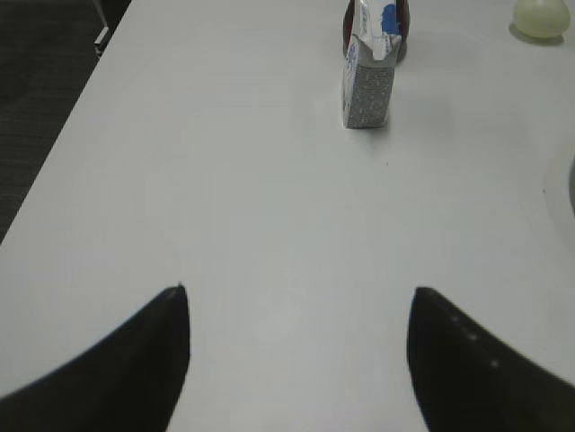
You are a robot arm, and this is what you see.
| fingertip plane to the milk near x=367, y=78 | 284mm |
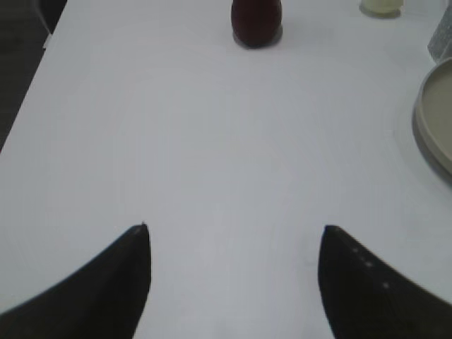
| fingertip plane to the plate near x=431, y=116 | 293mm |
